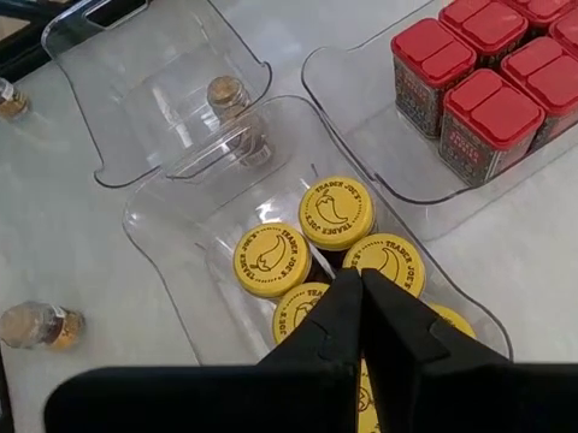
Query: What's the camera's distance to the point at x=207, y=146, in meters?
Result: 0.332
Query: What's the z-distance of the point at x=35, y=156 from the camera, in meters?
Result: 0.522
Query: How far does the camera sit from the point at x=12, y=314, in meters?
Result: 0.358
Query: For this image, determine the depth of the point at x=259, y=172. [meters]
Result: 0.419
